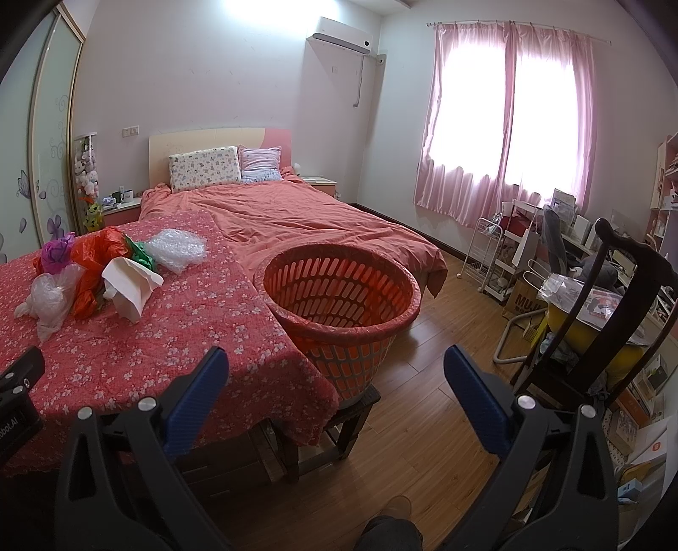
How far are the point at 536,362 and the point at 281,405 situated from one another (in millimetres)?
967

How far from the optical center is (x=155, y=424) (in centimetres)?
5.6

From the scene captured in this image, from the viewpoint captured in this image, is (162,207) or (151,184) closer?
(162,207)

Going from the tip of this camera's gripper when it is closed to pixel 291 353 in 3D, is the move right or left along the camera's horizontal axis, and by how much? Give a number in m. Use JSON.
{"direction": "left", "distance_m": 0.051}

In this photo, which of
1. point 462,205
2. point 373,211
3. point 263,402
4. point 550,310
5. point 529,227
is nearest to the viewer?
point 263,402

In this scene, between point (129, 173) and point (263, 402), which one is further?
point (129, 173)

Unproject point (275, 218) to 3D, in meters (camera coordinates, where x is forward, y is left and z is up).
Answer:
(1.454, 0.362, 0.341)

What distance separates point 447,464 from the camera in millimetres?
746

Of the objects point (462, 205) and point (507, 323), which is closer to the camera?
point (507, 323)

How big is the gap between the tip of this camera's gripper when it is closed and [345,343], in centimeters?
19.3

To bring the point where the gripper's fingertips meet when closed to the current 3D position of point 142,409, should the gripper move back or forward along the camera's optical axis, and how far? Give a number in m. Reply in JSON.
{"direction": "back", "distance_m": 0.073}

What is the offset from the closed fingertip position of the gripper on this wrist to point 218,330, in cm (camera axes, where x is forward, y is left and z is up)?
(14.4, 13.7, -2.5)

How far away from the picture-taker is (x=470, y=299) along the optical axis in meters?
1.813

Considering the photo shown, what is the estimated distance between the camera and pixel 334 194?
2.837 metres

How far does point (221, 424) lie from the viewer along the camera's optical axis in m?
0.233

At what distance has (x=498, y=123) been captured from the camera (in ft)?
5.627

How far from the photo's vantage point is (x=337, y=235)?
1.225 m

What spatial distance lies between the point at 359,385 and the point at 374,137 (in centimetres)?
329.1

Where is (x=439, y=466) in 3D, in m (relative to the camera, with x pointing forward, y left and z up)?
(0.744, -0.388, -0.721)

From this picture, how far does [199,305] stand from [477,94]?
2764 mm

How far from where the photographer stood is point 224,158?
2075mm

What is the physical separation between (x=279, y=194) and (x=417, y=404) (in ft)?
5.672

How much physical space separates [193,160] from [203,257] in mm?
2116

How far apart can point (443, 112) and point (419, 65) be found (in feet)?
2.479

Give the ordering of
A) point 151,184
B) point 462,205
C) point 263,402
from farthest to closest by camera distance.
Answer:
1. point 462,205
2. point 151,184
3. point 263,402

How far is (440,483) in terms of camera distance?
677 millimetres

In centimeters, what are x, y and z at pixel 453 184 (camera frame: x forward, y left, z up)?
(231.1, -115.9, 92.9)
